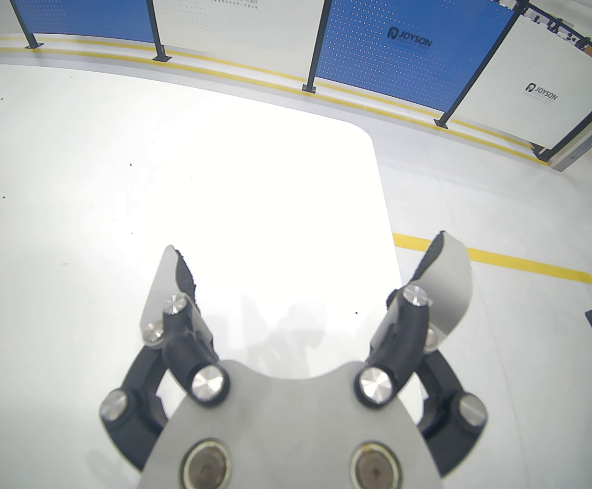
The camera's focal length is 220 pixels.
pixel (x=497, y=45) observed depth - 1.53m
Distance (pixel (x=120, y=37), pixel (x=315, y=35)) - 1.77m
pixel (x=236, y=247) camera range - 0.23m
